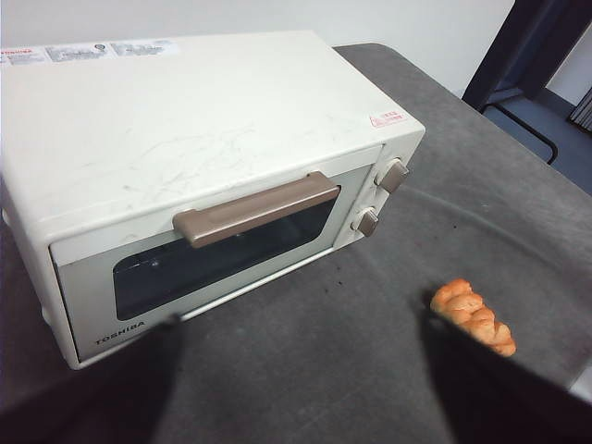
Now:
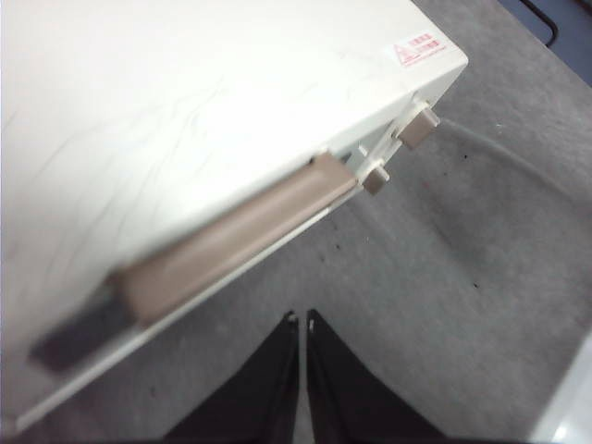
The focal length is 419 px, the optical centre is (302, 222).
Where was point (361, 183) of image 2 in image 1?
[356, 226]
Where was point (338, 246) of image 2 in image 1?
[340, 282]
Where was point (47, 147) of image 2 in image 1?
[147, 146]
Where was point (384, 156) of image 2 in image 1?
[374, 205]
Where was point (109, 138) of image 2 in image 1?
[182, 145]
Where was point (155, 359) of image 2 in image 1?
[184, 347]
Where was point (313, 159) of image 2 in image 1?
[308, 174]
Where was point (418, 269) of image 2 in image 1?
[410, 307]
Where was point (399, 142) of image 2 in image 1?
[383, 191]
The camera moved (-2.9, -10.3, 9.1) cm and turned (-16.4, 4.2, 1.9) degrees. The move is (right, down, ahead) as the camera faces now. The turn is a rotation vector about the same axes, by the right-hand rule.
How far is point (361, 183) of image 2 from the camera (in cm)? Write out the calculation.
Match in image 1: (356, 226)
Lens distortion: small
Without the rotation = (356, 226) rotated by (16.4, -4.2, -1.9) degrees = (324, 102)
Parallax in y = 102 − 183 = -81 px
Pixels from centre = 102 − 222 = -120 px
Depth = (focal length × move down − pixels from centre × move ahead) / parallax = (419 × (-10.3) − (-120) × 9.1) / (-81) = (-4315.7 − (-1092)) / (-81) = -3223.7 / (-81) = 39.8 cm
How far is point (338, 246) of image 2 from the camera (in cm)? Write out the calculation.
Match in image 1: (340, 282)
Lens distortion: small
Without the rotation = (340, 282) rotated by (16.4, -4.2, -1.9) degrees = (309, 160)
Parallax in y = 160 − 246 = -86 px
Pixels from centre = 160 − 222 = -62 px
Depth = (focal length × move down − pixels from centre × move ahead) / parallax = (419 × (-10.3) − (-62) × 9.1) / (-86) = (-4315.7 − (-564.2)) / (-86) = -3751.5 / (-86) = 43.6 cm
